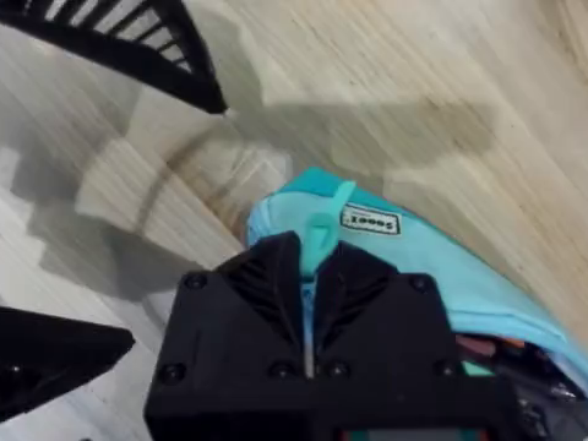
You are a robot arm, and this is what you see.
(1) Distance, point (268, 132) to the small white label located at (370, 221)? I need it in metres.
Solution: 0.095
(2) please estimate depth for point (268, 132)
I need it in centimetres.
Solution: 27.2
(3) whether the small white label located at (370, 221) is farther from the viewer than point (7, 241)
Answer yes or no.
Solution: No
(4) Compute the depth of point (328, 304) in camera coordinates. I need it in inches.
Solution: 6.4
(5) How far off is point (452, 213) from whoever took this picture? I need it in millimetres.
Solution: 281
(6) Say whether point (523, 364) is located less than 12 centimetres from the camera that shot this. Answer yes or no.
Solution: No
